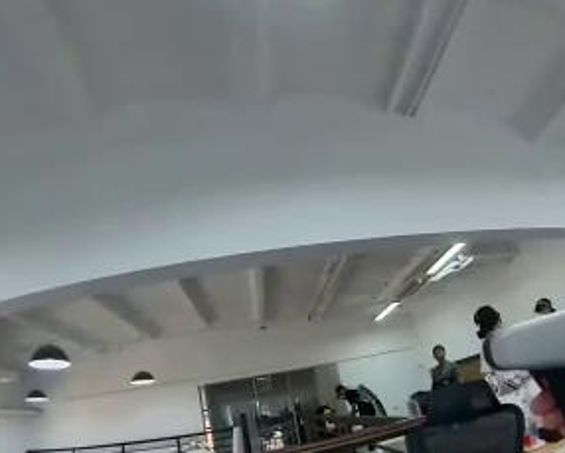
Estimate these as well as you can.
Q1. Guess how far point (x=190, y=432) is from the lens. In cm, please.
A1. It's 582.2 cm away.

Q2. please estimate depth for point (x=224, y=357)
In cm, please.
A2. Depth: 680.7 cm.

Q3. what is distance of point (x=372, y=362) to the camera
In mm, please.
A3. 6935 mm from the camera.

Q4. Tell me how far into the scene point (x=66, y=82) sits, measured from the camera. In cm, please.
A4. Its depth is about 223.6 cm.

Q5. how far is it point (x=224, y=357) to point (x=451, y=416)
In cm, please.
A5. ~657.3 cm

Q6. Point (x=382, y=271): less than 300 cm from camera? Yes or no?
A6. no

